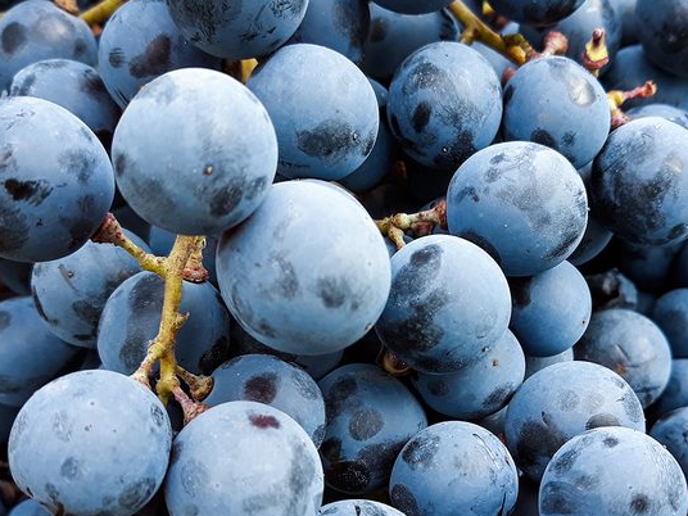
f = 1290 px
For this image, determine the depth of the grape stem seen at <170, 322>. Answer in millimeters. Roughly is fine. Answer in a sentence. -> Relative to the camera, the grape stem seen at <170, 322> sits at a depth of 127 millimetres.
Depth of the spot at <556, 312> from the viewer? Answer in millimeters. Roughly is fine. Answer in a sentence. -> From where the picture was taken, the spot at <556, 312> is about 146 millimetres away.
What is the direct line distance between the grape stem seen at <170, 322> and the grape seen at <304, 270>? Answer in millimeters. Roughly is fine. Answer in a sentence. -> A straight line from the grape stem seen at <170, 322> to the grape seen at <304, 270> would be 17 millimetres long.
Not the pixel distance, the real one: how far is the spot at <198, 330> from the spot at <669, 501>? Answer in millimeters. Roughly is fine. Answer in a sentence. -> The straight-line distance between the spot at <198, 330> and the spot at <669, 501> is 51 millimetres.
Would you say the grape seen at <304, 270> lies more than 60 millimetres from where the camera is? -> yep
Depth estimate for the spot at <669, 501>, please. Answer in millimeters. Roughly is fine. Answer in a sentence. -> The spot at <669, 501> appears at a camera distance of 128 millimetres.
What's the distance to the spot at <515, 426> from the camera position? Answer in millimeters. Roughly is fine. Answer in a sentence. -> The depth of the spot at <515, 426> is 144 millimetres.
